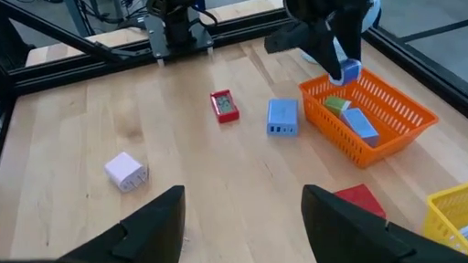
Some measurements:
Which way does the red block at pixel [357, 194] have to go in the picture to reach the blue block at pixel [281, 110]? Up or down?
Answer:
up
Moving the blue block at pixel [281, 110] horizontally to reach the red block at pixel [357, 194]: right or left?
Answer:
right
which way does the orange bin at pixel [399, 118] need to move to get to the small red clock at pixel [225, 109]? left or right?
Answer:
left
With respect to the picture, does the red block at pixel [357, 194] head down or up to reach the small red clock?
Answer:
up
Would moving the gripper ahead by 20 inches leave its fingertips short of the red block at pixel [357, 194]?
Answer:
No.
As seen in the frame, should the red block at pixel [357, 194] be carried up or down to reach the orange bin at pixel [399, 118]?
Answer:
up
